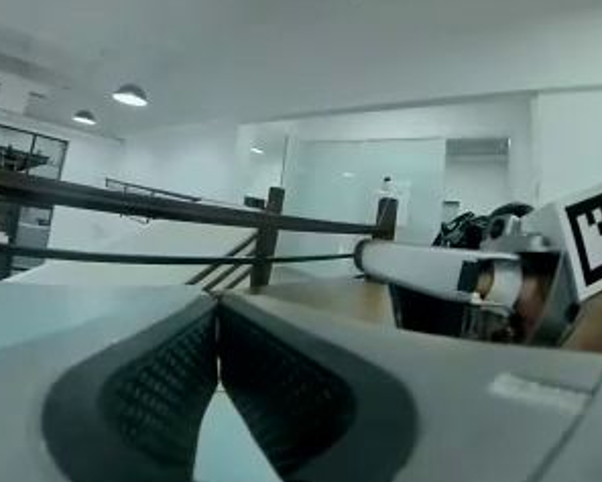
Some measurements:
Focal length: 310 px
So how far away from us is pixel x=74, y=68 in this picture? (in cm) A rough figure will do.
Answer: Roughly 449 centimeters from the viewpoint.
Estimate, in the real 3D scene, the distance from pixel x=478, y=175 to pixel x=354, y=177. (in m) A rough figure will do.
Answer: Estimated: 2.02 meters.
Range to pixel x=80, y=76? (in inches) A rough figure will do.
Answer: Estimated at 187 inches.
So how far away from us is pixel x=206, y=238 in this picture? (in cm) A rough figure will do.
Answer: Its depth is about 308 centimeters.
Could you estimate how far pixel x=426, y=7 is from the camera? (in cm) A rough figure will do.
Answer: It's about 254 centimeters away.
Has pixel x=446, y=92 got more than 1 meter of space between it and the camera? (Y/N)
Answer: Y
